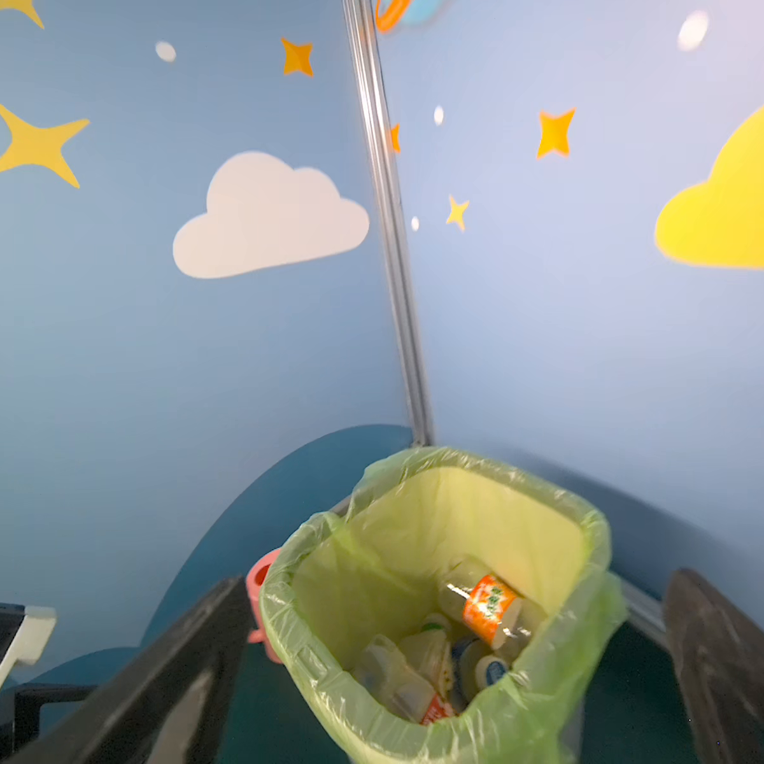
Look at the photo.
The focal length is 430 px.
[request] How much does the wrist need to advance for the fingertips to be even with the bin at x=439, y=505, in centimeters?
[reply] ~31.7 centimeters
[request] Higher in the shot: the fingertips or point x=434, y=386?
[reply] point x=434, y=386
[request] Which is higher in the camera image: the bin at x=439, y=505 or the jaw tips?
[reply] the bin at x=439, y=505
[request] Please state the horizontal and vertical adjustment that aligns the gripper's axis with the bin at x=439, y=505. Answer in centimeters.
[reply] 0.1 centimeters left, 29.3 centimeters down
